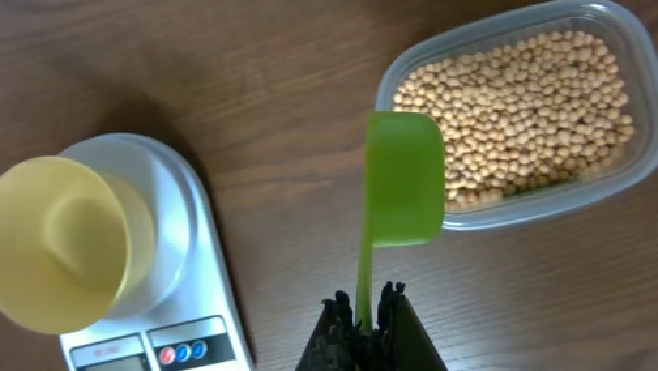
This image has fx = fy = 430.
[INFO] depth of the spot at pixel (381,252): 13 inches
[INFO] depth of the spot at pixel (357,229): 13 inches
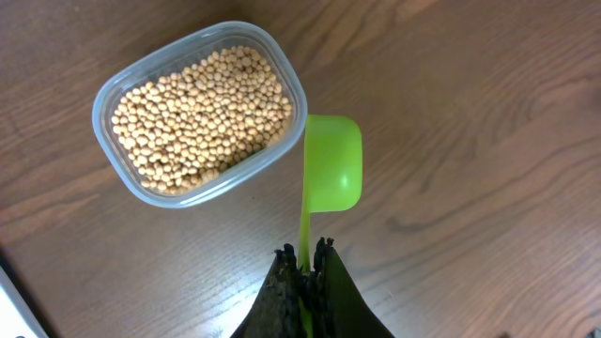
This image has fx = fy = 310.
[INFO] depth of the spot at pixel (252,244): 13 inches
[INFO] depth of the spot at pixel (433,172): 14 inches
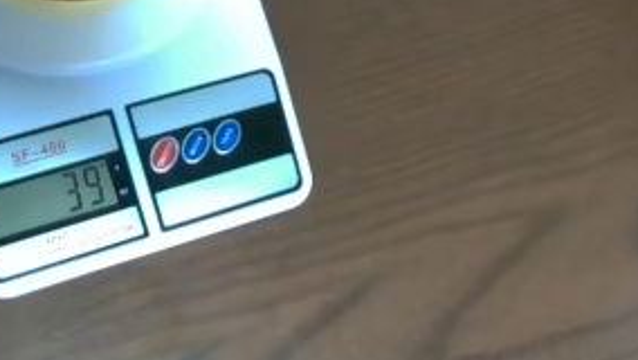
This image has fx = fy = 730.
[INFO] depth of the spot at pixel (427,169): 15 inches
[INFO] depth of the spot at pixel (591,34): 17 inches
